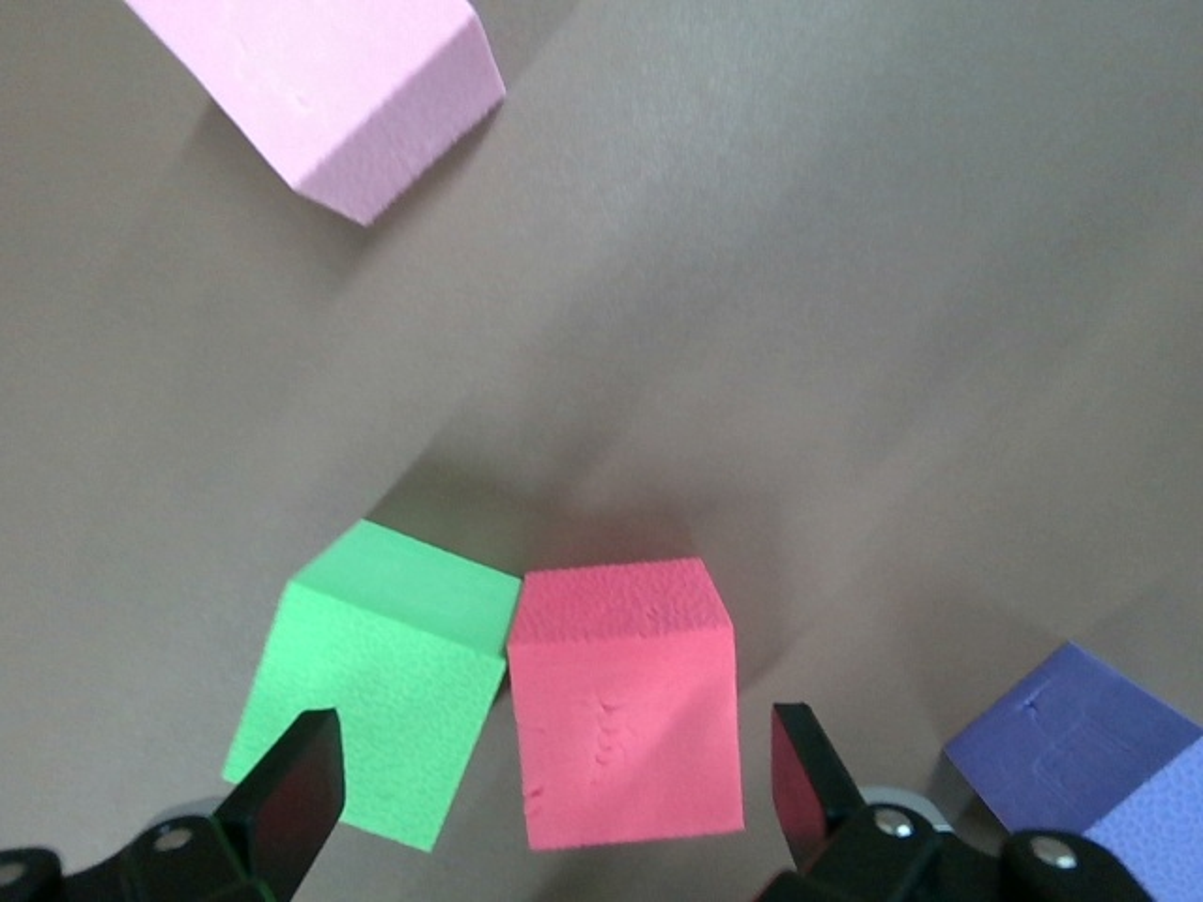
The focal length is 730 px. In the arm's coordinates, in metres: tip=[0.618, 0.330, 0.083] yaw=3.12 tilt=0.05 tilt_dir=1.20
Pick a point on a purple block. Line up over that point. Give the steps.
Purple block: at (1076, 737)
Going straight down, the gripper lands at: (565, 662)
Gap right in the image ≈ 0.157 m
Gap up in the image ≈ -0.041 m
Image right, in the arm's axes = (cos(yaw), sin(yaw)) = (cos(3.12), sin(3.12)) = (-1.000, 0.022)
Image up, in the arm's axes = (-sin(yaw), cos(yaw)) = (-0.022, -1.000)
Move = gap right × image right + gap up × image up = 0.157 × (-1.000, 0.022) + (-0.041) × (-0.022, -1.000) = (-0.156, 0.044) m
Goal = tip + move = (0.618, 0.330) + (-0.156, 0.044) = (0.462, 0.374) m
Length of the move = √((-0.156)² + 0.044²) = 0.162 m
Lined up before the move (within 0.02 m)? 0.162 ≥ 0.02, so no
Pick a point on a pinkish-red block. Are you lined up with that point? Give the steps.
Pinkish-red block: at (621, 649)
Going straight down, the gripper lands at: (565, 662)
Gap right in the image ≈ 0.015 m
Gap up in the image ≈ 0.003 m
Image right, in the arm's axes = (cos(yaw), sin(yaw)) = (cos(3.12), sin(3.12)) = (-1.000, 0.022)
Image up, in the arm's axes = (-sin(yaw), cos(yaw)) = (-0.022, -1.000)
Move = gap right × image right + gap up × image up = 0.015 × (-1.000, 0.022) + 0.003 × (-0.022, -1.000) = (-0.015, -0.003) m
Goal = tip + move = (0.618, 0.330) + (-0.015, -0.003) = (0.603, 0.327) m
Length of the move = √((-0.015)² + (-0.003)²) = 0.015 m
Lined up (within 0.02 m)? 0.015 < 0.02, so yes
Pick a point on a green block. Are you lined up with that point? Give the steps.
Green block: at (390, 630)
Going straight down, the gripper lands at: (565, 662)
Gap right in the image ≈ -0.045 m
Gap up in the image ≈ 0.010 m
Image right, in the arm's axes = (cos(yaw), sin(yaw)) = (cos(3.12), sin(3.12)) = (-1.000, 0.022)
Image up, in the arm's axes = (-sin(yaw), cos(yaw)) = (-0.022, -1.000)
Move = gap right × image right + gap up × image up = -0.045 × (-1.000, 0.022) + 0.010 × (-0.022, -1.000) = (0.045, -0.011) m
Goal = tip + move = (0.618, 0.330) + (0.045, -0.011) = (0.663, 0.319) m
Length of the move = √(0.045² + (-0.011)²) = 0.046 m
Lined up (within 0.02 m)? 0.046 ≥ 0.02, so no
